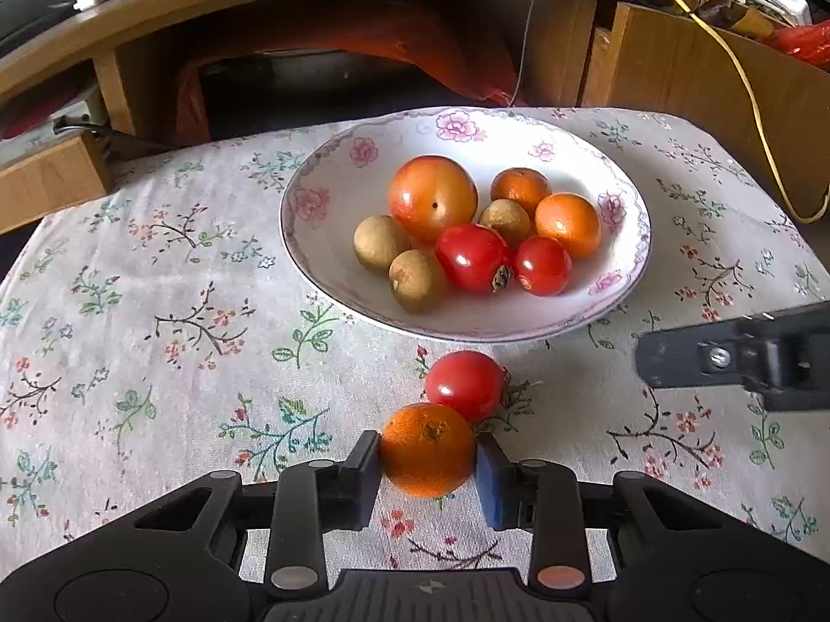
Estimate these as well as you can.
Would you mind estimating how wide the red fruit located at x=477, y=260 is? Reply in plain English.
Edge to edge, the red fruit located at x=477, y=260 spans 3.5cm.
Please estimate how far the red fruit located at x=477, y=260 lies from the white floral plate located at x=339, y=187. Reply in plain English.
In the real scene, the red fruit located at x=477, y=260 and the white floral plate located at x=339, y=187 are separated by 10.2cm, point to point.
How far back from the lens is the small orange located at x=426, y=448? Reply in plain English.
The camera sees the small orange located at x=426, y=448 at a depth of 13.8cm.
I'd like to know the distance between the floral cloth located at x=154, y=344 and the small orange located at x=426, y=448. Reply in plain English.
The Euclidean distance from the floral cloth located at x=154, y=344 to the small orange located at x=426, y=448 measures 15.0cm.
